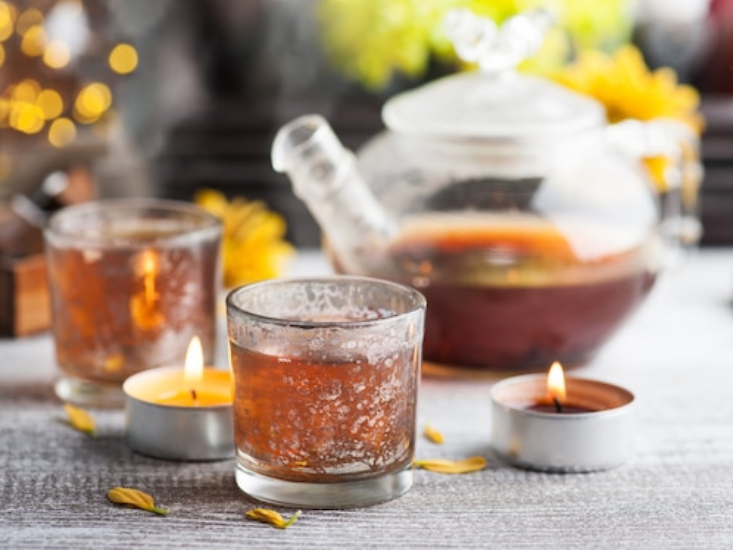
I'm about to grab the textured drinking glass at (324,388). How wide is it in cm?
The textured drinking glass at (324,388): about 5.1 cm.
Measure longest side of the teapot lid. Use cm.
7.4 cm, roughly.
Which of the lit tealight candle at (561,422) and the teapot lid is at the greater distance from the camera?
Farther: the teapot lid
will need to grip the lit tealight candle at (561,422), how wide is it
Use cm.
Just about 4.2 cm.
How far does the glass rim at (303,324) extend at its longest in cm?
It comes to about 5.8 cm.
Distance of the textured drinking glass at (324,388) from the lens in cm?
Around 58.5 cm.
